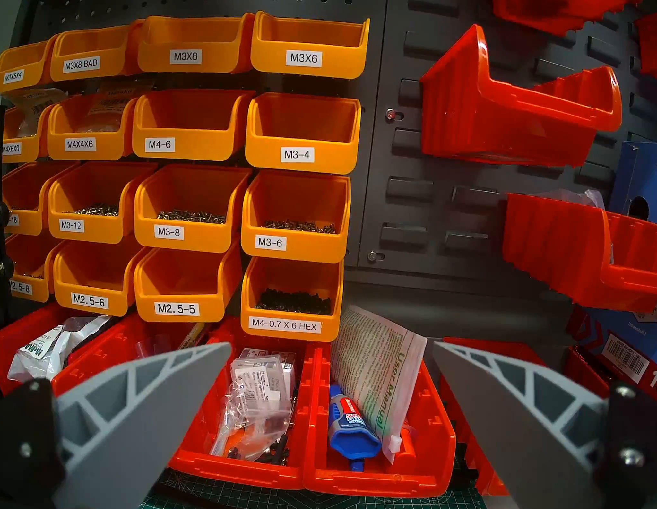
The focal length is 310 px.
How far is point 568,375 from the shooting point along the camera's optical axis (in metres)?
0.327

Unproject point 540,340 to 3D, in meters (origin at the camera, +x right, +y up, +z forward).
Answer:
(0.272, -0.109, 0.369)

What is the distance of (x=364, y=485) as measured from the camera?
7.85 inches

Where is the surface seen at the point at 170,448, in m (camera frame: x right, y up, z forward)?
(-0.043, -0.052, 0.076)

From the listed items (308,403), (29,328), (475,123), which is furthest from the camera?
(29,328)

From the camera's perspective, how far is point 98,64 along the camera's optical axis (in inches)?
9.29

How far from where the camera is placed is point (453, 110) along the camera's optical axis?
0.222 m

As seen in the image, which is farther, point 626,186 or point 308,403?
point 626,186

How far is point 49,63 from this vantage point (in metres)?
0.238

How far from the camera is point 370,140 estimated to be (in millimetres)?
323

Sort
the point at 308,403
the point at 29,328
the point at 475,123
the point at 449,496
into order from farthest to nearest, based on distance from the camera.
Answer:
the point at 449,496 → the point at 29,328 → the point at 308,403 → the point at 475,123

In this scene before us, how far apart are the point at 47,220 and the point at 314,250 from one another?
0.275 meters

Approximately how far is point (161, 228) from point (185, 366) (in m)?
0.220

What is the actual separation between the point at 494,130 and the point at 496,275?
0.217 metres

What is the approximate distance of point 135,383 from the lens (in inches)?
2.80

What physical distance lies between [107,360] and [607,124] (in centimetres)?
42.2

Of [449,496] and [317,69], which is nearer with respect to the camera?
[317,69]

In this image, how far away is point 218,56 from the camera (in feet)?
0.775

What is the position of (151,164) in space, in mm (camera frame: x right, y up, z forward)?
(-187, 95, 315)

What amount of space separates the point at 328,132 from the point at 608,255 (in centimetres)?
25.7

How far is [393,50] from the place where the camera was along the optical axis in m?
0.301

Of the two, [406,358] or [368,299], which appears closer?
[406,358]

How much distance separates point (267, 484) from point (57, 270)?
28.9 cm
